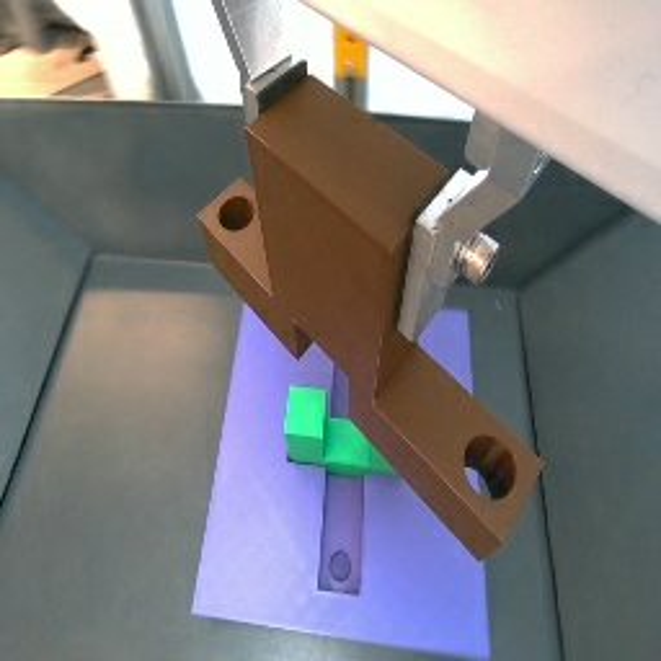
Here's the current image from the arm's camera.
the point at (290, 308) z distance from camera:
178 millimeters
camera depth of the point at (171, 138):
414 millimeters
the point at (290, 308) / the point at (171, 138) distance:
310 millimeters
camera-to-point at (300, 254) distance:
144 millimeters
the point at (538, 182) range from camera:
395 millimeters
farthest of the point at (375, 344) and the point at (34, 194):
the point at (34, 194)
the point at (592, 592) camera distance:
331 millimeters
